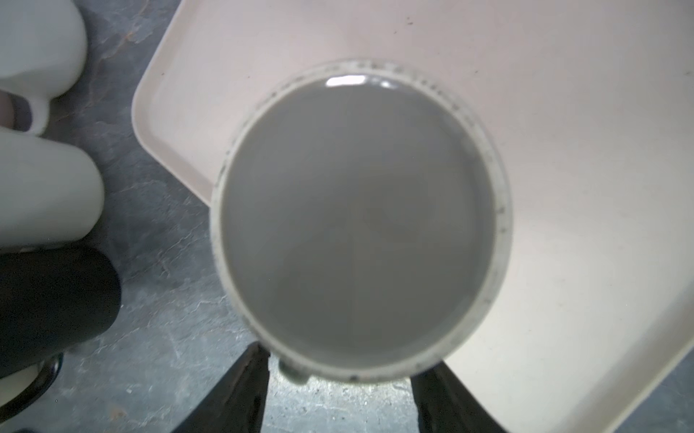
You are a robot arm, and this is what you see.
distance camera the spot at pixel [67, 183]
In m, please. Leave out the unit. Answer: 0.191
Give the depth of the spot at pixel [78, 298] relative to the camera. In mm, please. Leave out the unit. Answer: 190
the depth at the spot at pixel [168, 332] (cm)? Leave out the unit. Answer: 20.9
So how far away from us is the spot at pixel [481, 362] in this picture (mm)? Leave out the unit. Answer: 158
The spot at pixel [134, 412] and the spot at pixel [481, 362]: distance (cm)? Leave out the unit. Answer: 29.5
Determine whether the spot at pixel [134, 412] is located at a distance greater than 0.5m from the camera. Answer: no
